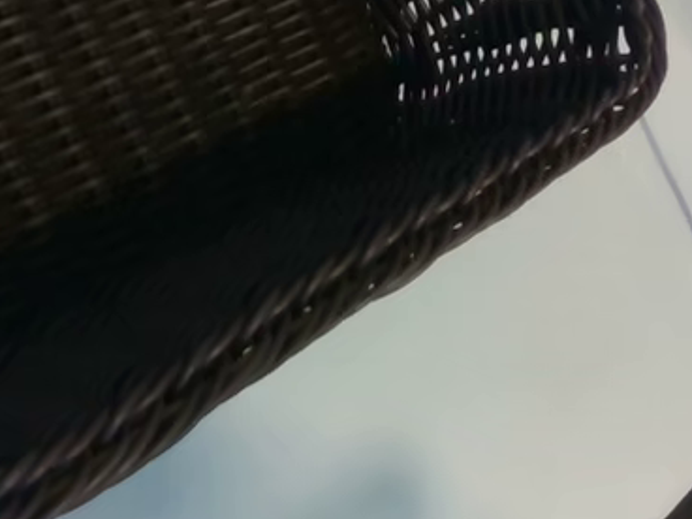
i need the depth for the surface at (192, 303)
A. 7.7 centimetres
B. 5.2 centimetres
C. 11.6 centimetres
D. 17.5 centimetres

D.

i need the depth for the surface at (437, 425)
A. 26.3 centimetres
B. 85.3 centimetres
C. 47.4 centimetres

A.

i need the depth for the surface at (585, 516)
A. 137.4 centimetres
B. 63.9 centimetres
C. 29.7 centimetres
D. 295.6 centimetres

C.

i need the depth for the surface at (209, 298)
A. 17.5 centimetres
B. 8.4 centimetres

A.

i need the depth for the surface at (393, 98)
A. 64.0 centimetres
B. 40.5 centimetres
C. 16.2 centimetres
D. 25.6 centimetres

D.

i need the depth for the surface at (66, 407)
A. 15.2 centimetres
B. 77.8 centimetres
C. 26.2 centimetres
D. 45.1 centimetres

A.

